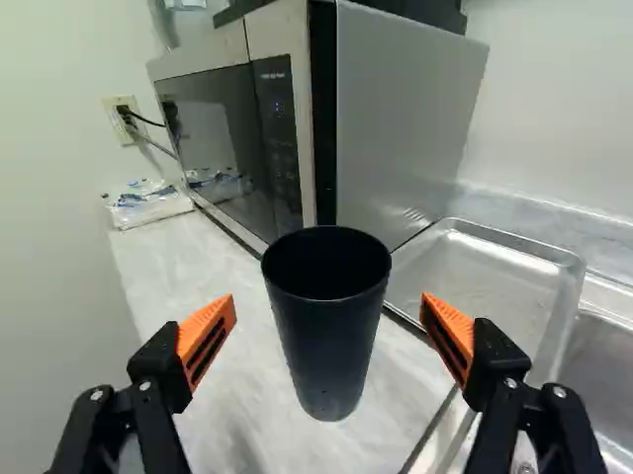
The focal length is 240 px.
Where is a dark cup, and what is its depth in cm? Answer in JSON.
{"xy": [326, 274], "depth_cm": 21.9}
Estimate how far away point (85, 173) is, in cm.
56.9
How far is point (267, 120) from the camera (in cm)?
24.2
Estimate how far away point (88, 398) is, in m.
0.098
